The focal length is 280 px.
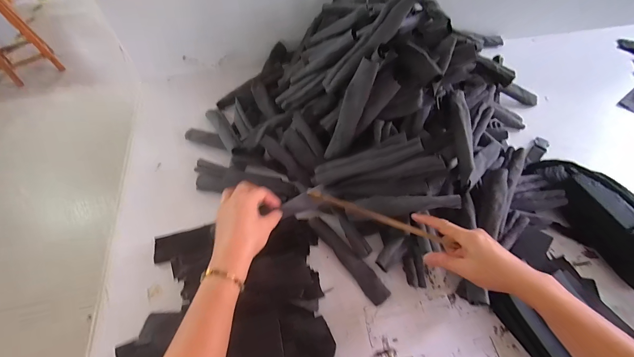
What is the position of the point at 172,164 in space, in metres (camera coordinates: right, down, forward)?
(-0.309, -0.030, 0.602)

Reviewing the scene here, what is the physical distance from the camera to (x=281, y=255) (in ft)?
1.546

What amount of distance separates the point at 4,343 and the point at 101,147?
113.7 cm

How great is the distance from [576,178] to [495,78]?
0.851 feet

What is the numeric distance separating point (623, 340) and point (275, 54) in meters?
0.776

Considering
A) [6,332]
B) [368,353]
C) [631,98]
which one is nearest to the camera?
[368,353]

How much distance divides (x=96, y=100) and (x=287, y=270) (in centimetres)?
207.3

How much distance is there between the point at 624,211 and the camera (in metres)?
0.506

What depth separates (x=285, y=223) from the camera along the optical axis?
19.57 inches

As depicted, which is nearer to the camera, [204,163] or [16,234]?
[204,163]

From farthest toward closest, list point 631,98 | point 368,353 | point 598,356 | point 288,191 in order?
1. point 631,98
2. point 288,191
3. point 368,353
4. point 598,356

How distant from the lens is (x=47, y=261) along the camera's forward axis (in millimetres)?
1641

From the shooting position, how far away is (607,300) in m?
0.484

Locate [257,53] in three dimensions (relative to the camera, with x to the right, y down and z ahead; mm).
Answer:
(-159, -333, 751)

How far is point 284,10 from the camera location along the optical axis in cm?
68.9

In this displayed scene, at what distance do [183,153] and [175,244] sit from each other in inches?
8.46

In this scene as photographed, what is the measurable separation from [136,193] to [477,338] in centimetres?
66.1

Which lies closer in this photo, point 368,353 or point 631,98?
point 368,353

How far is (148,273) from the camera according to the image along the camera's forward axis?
0.490m

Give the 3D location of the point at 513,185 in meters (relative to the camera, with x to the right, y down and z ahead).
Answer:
(0.363, 0.014, 0.518)

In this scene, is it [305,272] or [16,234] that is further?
[16,234]

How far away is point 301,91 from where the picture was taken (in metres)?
0.560

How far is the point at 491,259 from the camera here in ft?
1.225
